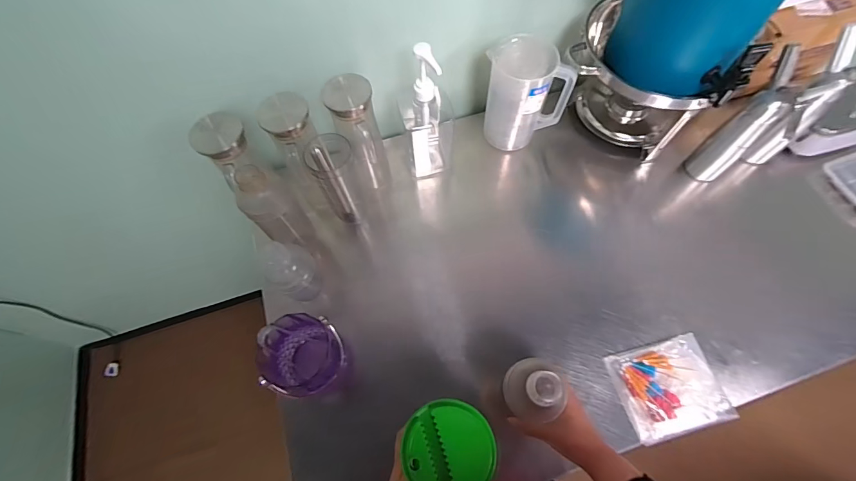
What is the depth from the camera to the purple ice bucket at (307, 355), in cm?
71.0
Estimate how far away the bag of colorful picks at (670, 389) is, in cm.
70.6
